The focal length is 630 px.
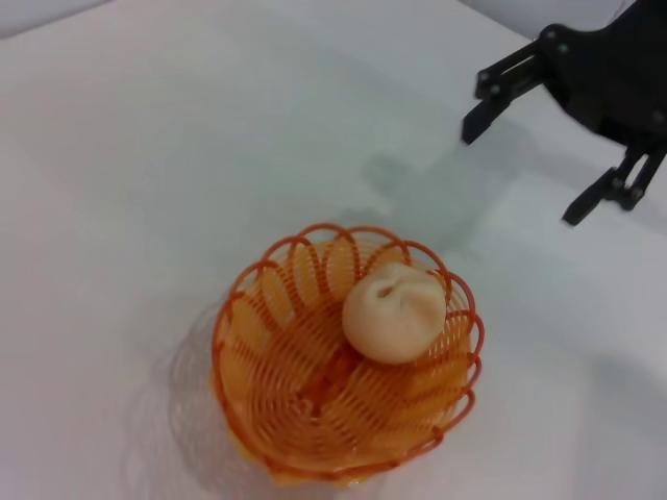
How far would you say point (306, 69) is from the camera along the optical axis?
0.60m

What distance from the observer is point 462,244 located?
1.622ft

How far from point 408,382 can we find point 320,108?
0.937 ft

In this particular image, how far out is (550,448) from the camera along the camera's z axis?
15.22 inches

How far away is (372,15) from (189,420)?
56.0 centimetres

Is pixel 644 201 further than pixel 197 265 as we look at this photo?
Yes

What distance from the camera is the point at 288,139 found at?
513mm

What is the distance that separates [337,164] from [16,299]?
0.26 meters

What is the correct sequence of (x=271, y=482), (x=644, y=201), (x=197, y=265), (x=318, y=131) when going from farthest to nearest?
1. (x=644, y=201)
2. (x=318, y=131)
3. (x=197, y=265)
4. (x=271, y=482)

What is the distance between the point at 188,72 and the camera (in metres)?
0.53

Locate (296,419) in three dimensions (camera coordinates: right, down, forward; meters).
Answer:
(-0.015, 0.086, 0.326)

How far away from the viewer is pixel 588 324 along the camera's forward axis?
1.574 feet

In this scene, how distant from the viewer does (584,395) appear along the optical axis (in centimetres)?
42.7

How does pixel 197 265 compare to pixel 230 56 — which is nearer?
pixel 197 265

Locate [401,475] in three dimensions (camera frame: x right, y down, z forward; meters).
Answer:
(0.040, 0.119, 0.339)

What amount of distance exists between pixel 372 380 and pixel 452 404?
51mm

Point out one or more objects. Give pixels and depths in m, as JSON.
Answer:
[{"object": "basket", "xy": [303, 407], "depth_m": 0.333}]

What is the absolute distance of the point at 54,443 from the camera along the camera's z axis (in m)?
0.29
